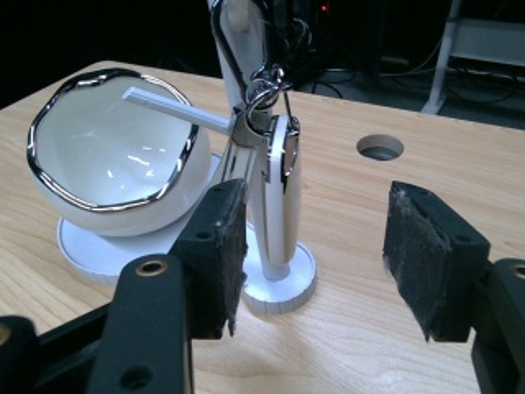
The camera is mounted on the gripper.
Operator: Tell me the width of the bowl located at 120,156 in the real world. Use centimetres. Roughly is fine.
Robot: Roughly 13 centimetres.
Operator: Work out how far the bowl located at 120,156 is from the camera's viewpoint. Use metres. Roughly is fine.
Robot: Roughly 0.32 metres.
